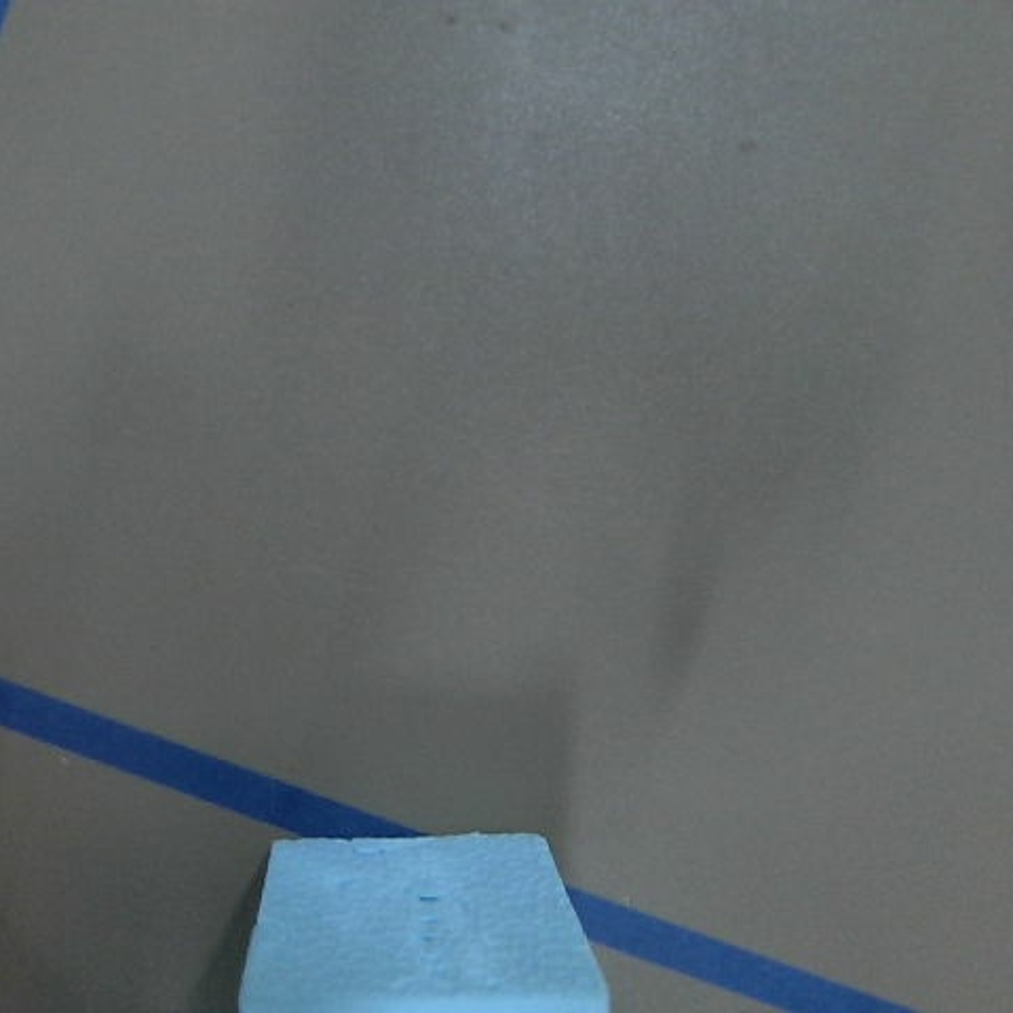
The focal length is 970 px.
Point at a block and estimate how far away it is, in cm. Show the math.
Location: (404, 923)
Endpoints: (256, 923), (577, 923)
Size in pixels = 577 - 256 = 321 px
Physical size ≈ 5.6 cm
Distance = focal length × physical size / size in pixels = 970 × 5.6 / 321 = 16.9 cm
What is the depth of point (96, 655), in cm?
20.7
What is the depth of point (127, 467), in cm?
20.4
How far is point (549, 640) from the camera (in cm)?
20.8
